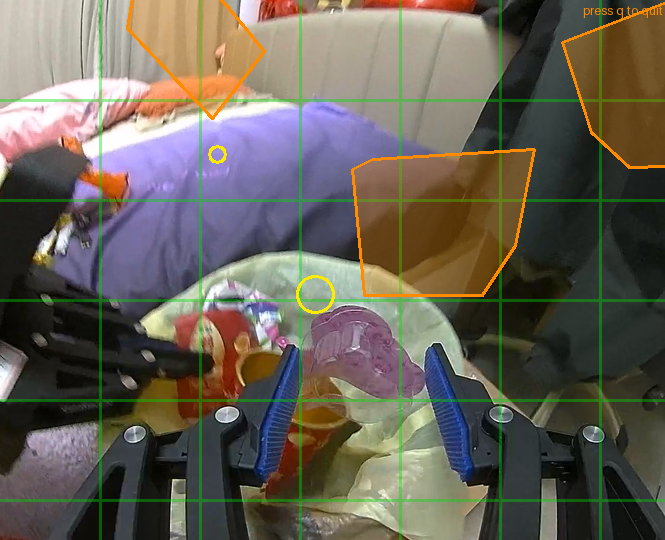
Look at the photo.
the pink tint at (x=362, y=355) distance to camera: 11.1 cm
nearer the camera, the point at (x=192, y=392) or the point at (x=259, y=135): The point at (x=192, y=392)
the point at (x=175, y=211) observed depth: 37.0 cm
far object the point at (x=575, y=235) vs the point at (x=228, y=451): The point at (x=575, y=235)
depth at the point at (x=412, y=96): 65.2 cm
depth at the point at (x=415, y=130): 67.7 cm
